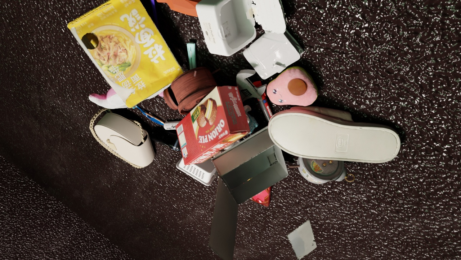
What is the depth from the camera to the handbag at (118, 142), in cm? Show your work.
Opposite edges: (91, 119), (154, 156)
Actual size across the view ≈ 26.3 cm
Size in pixels = √((154 - 91)² + (156 - 119)²) = 73 px
Focal length ≈ 330 px
Distance from the camera = focal length × actual size / size in pixels = 330 × 26.3 / 73 = 118.9 cm
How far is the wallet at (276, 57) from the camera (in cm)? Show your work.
Opposite edges: (253, 68), (292, 36)
Actual size across the view ≈ 10.4 cm
Size in pixels = √((292 - 253)² + (68 - 36)²) = 50 px
Distance from the camera = focal length × actual size / size in pixels = 330 × 10.4 / 50 = 68.6 cm
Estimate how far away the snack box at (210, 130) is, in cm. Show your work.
Opposite edges: (179, 144), (242, 103)
Actual size across the view ≈ 18.1 cm
Size in pixels = √((242 - 179)² + (144 - 103)²) = 75 px
Distance from the camera = focal length × actual size / size in pixels = 330 × 18.1 / 75 = 79.6 cm
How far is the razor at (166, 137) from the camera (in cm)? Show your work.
Opposite edges: (148, 131), (179, 144)
Actual size across the view ≈ 10.9 cm
Size in pixels = √((179 - 148)² + (144 - 131)²) = 34 px
Distance from the camera = focal length × actual size / size in pixels = 330 × 10.9 / 34 = 105.8 cm
